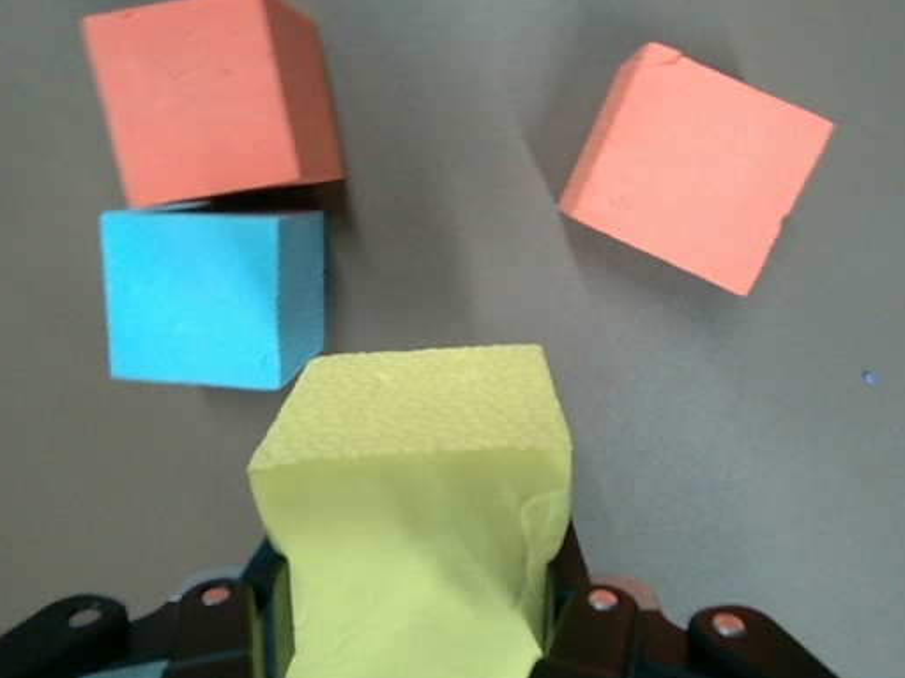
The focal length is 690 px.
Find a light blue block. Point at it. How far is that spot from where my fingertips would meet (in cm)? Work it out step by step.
Where the fingertips would meet: at (427, 561), depth: about 16.4 cm
Light blue block: at (211, 293), depth: about 23.1 cm
Forward = object depth - fingertip depth = 23.1 - 16.4 = 6.7 cm
Right of the fingertips: about -7.7 cm
Down from the fingertips: about -6.5 cm
Distance = sqrt(forward^2 + right^2 + down^2) = sqrt(6.7^2 + (-7.7)^2 + (-6.5)^2) = 12.1 cm
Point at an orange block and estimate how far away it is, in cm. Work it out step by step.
Position in the image: (695, 166)
Edge pixels: (653, 255), (735, 79)
Size in pixels = sqrt((735 - 653)^2 + (255 - 79)^2) = 194 px
True size: about 5.8 cm
Depth = focal length * true size / size in pixels = 690 * 5.8 / 194 = 20.6 cm
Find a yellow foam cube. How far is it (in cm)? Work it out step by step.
Position in the image: (412, 472)
Edge pixels: (267, 532), (562, 532)
Size in pixels = 562 - 267 = 295 px
True size: about 5.4 cm
Depth = focal length * true size / size in pixels = 690 * 5.4 / 295 = 12.6 cm
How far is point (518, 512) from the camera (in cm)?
12.3
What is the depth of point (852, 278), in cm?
27.4
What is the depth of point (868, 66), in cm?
25.8
